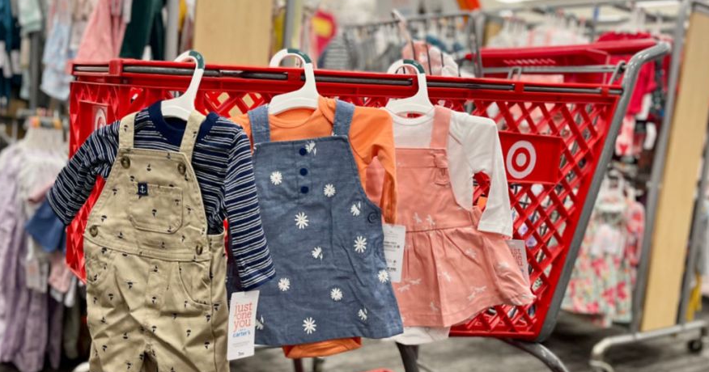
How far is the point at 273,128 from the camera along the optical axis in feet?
4.00

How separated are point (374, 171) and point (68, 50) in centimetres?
214

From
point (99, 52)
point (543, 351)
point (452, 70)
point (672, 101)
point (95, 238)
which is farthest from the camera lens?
point (672, 101)

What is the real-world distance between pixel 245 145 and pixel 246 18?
1297 mm

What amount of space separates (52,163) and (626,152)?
270 centimetres

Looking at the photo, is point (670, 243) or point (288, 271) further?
point (670, 243)

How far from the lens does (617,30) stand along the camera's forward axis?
371 centimetres

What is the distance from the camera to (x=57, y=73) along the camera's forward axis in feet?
9.66

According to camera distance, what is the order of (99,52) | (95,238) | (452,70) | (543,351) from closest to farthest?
(95,238)
(543,351)
(452,70)
(99,52)

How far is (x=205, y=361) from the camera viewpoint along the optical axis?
1.19 m

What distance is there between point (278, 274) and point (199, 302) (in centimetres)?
15

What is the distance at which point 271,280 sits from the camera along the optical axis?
1184 millimetres

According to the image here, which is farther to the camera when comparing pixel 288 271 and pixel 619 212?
pixel 619 212

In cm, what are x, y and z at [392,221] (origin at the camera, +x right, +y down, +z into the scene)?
(7, 7, 126)

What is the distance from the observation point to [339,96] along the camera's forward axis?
1.33 m

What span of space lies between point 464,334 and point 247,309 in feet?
1.72

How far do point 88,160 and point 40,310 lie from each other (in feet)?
6.02

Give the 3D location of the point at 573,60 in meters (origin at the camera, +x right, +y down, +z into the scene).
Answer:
(0.65, -0.37, 2.04)

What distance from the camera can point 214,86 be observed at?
1.21 m

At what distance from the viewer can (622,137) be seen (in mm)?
3426

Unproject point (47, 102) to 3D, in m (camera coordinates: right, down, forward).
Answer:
(-1.67, -0.45, 3.67)

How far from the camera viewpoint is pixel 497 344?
3774 mm

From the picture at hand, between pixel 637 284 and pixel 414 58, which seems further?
pixel 637 284
